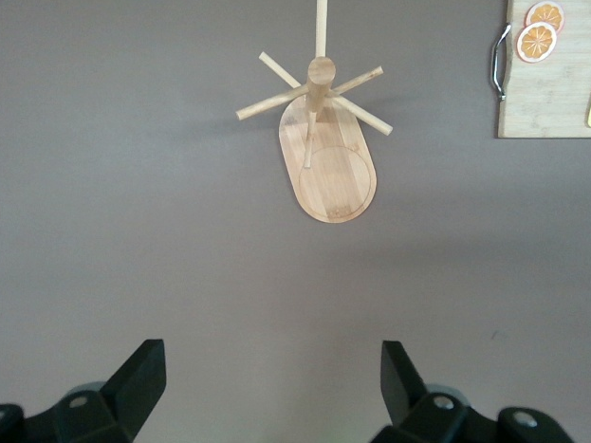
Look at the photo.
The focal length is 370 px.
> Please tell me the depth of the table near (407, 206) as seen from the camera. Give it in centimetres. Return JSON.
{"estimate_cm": 63.0}
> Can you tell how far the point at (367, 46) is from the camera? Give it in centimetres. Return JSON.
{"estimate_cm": 59.3}
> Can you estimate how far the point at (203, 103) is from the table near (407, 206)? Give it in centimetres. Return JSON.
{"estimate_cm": 38.4}
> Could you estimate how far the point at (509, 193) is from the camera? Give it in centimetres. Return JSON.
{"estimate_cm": 62.6}
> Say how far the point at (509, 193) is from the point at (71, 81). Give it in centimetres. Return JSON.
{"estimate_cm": 76.0}
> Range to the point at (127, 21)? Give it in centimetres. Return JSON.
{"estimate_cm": 58.9}
